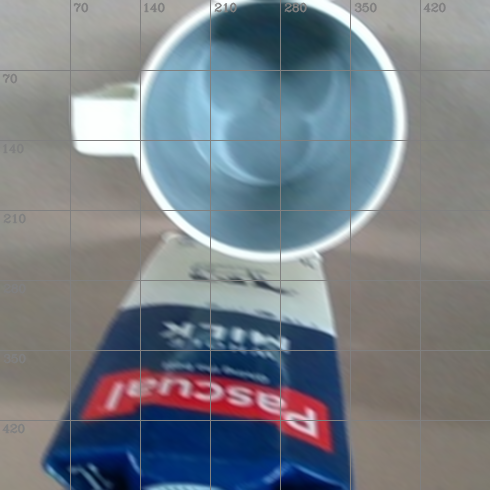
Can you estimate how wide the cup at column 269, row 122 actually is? 0.080m.
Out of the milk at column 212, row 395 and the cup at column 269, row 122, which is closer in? The milk.
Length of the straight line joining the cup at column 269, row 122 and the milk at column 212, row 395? 0.166m.
